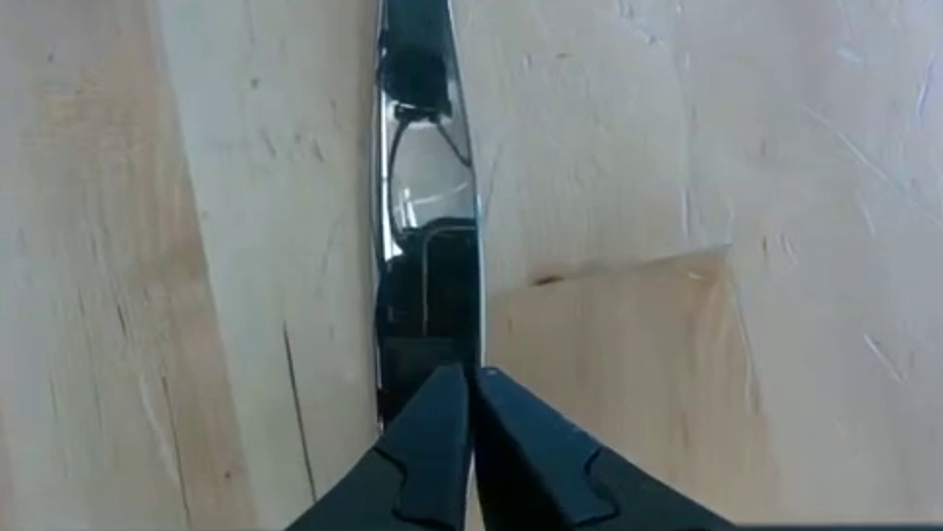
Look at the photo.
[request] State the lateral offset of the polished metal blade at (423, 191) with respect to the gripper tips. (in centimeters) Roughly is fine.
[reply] 1 centimeter to the left
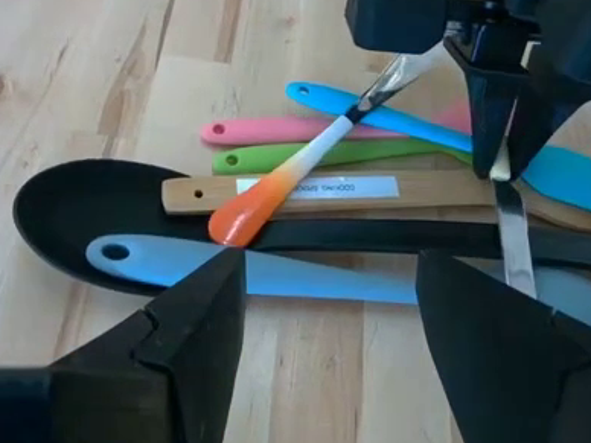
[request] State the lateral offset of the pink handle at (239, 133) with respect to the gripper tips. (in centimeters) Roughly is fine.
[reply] 4 centimeters to the left
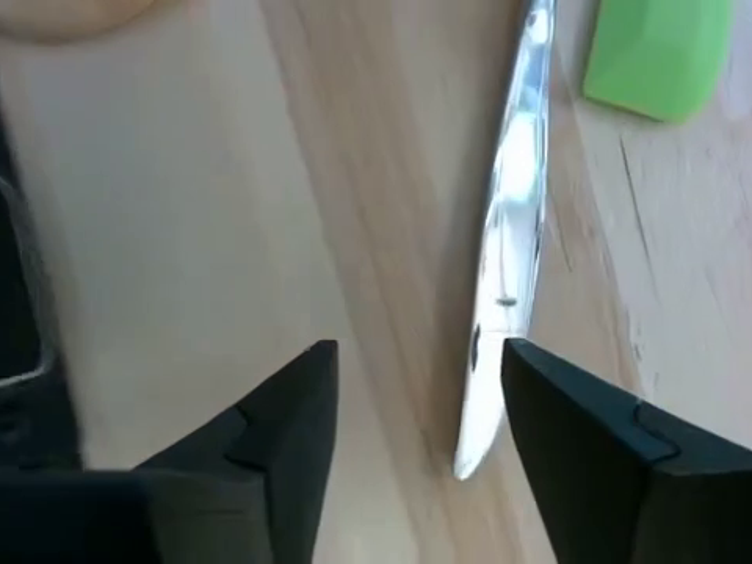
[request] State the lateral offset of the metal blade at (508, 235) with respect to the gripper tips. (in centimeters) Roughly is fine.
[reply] 2 centimeters to the right
